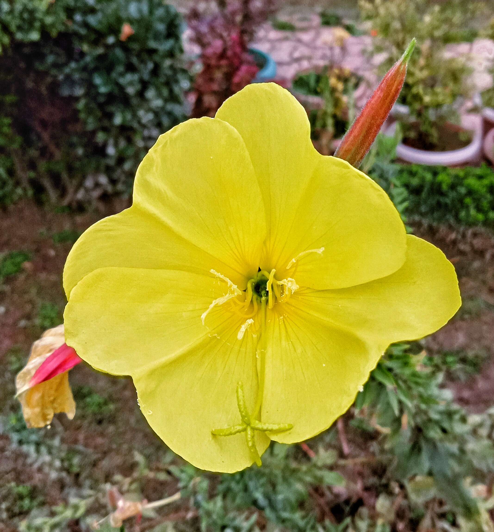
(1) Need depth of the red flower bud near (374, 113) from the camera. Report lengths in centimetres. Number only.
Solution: 16
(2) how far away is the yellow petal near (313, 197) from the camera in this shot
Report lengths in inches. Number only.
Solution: 6
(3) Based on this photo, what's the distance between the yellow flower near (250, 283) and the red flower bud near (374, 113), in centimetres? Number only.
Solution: 5
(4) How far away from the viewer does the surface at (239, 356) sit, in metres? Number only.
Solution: 0.17
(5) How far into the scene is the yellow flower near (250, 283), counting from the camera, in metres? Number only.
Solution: 0.18
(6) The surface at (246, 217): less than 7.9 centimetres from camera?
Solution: no
